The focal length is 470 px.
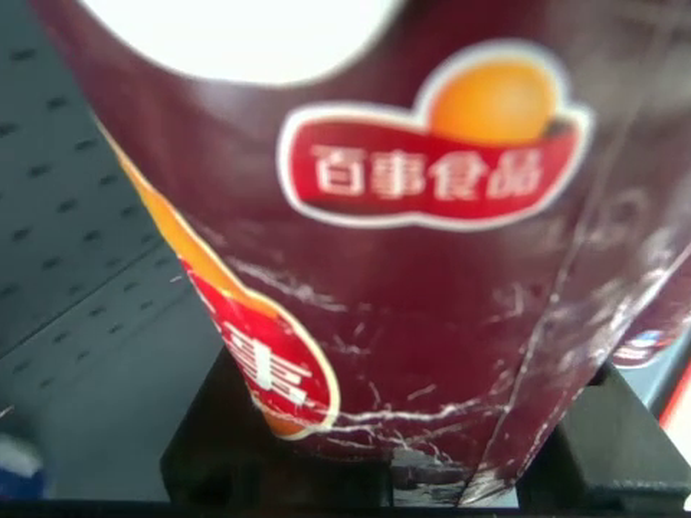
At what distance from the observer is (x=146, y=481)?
281 millimetres

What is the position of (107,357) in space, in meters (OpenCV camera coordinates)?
(-0.158, 0.066, 0.315)

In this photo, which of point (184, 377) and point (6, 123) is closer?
point (6, 123)

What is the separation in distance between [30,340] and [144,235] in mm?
84

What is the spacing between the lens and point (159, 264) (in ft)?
1.01

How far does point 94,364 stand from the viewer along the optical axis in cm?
31.0

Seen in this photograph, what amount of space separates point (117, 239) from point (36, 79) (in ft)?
0.32

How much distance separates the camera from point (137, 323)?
32.2 centimetres

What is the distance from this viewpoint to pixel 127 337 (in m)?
0.32

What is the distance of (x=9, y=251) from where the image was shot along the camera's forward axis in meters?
0.23

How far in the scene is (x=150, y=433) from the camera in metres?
0.30

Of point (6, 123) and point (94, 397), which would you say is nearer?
point (6, 123)

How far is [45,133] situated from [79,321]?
4.71 inches

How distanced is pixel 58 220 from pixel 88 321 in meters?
0.07

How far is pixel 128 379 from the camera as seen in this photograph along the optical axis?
0.32 metres

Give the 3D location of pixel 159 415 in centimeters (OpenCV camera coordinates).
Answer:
(-11.9, 10.0, 30.2)

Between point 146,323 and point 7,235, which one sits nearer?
point 7,235

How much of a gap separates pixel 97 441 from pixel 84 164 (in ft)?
0.56

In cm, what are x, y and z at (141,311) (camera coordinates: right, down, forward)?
(-13.7, 3.5, 32.0)

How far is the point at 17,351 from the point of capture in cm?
26.4

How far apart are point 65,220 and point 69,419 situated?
0.445 ft
